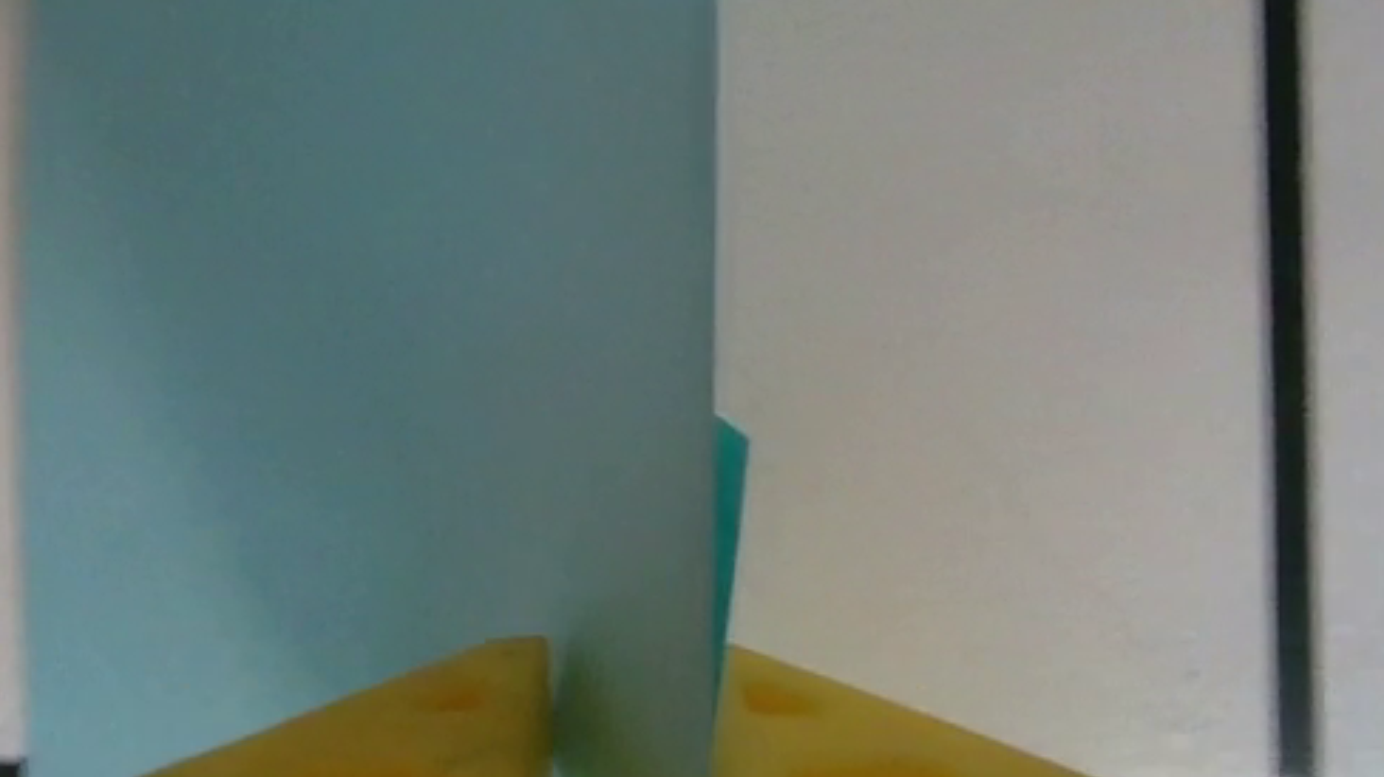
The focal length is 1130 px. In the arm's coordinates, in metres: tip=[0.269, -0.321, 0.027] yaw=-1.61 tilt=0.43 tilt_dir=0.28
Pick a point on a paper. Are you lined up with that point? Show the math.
Paper: pixel (367, 324)
Spot straight below the gripper: (637, 611)
Error right in the image ≈ -0.027 m
Error up in the image ≈ 0.029 m
Image right, in the arm's axes = (cos(yaw), sin(yaw)) = (cos(-1.61), sin(-1.61)) = (-0.039, -0.999)
Image up, in the arm's axes = (-sin(yaw), cos(yaw)) = (0.999, -0.039)
Move = error right × image right + error up × image up = -0.027 × (-0.039, -0.999) + 0.029 × (0.999, -0.039) = (0.030, 0.026) m
New position = tip + move = (0.269, -0.321) + (0.030, 0.026) = (0.299, -0.295) m
Distance to move = √(0.030² + 0.026²) = 0.040 m
Lined up (within 0.02 m)? 0.040 ≥ 0.02, so no
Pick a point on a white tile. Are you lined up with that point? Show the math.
White tile: pixel (991, 208)
Spot straight below the gripper: (637, 611)
Error right in the image ≈ 0.033 m
Error up in the image ≈ 0.040 m
Image right, in the arm's axes = (cos(yaw), sin(yaw)) = (cos(-1.61), sin(-1.61)) = (-0.039, -0.999)
Image up, in the arm's axes = (-sin(yaw), cos(yaw)) = (0.999, -0.039)
Move = error right × image right + error up × image up = 0.033 × (-0.039, -0.999) + 0.040 × (0.999, -0.039) = (0.039, -0.035) m
New position = tip + move = (0.269, -0.321) + (0.039, -0.035) = (0.308, -0.356) m
Distance to move = √(0.039² + (-0.035)²) = 0.052 m
Lined up (within 0.02 m)? 0.052 ≥ 0.02, so no
